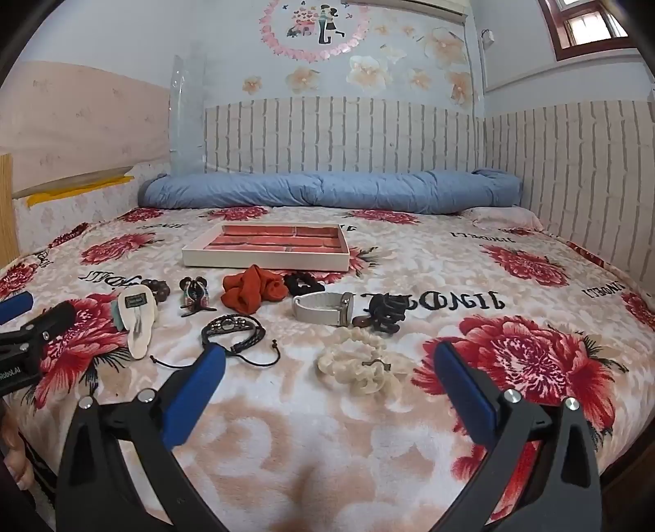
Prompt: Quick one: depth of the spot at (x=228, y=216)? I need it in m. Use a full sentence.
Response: The distance from the camera to the spot at (x=228, y=216) comes out to 0.881 meters.

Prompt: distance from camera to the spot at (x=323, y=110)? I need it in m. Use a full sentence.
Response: The distance from the camera to the spot at (x=323, y=110) comes out to 1.292 meters.

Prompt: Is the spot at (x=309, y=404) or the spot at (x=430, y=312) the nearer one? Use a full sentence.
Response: Checking the spot at (x=309, y=404) against the spot at (x=430, y=312), the one with less depth is the spot at (x=309, y=404).

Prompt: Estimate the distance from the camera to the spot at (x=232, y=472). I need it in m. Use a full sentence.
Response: Looking through the camera, the spot at (x=232, y=472) is about 0.118 meters away.

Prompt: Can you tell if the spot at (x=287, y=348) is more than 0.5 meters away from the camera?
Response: no

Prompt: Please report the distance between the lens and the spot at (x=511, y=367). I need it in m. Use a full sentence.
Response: Relative to the camera, the spot at (x=511, y=367) sits at a depth of 0.204 meters.

